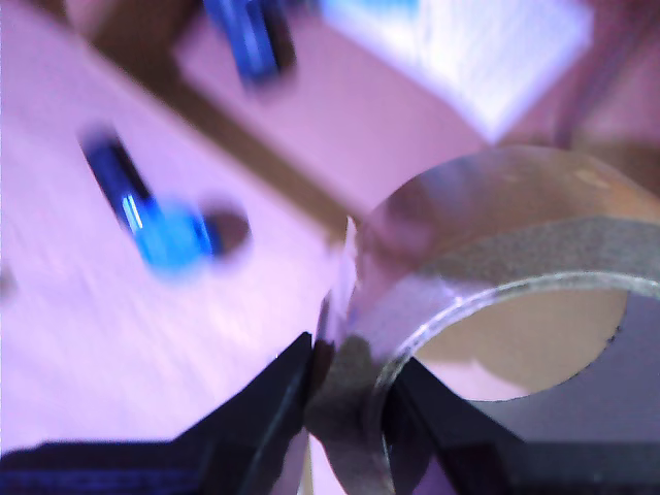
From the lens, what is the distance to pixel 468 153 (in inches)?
10.59

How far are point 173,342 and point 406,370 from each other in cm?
21.5

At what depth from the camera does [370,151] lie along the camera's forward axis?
0.27 meters

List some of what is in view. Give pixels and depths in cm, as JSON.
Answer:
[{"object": "tape roll", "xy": [494, 259], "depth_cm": 9.2}]

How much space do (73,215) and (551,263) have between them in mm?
284

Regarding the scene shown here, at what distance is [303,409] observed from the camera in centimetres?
10.1

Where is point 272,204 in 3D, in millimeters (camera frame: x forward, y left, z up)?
(279, 38, 25)

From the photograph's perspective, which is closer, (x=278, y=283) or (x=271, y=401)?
(x=271, y=401)

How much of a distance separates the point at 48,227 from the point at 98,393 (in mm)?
106

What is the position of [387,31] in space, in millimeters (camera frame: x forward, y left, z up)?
(273, -30, 125)

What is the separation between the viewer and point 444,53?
0.888 ft

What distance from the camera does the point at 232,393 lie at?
279mm

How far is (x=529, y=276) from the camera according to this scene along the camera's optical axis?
9.4cm

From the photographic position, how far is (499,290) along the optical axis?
0.10m

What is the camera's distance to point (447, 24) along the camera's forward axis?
0.27 meters

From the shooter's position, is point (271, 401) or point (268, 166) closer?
point (271, 401)

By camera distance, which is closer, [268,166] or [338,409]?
[338,409]

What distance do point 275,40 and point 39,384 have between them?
25.2 centimetres
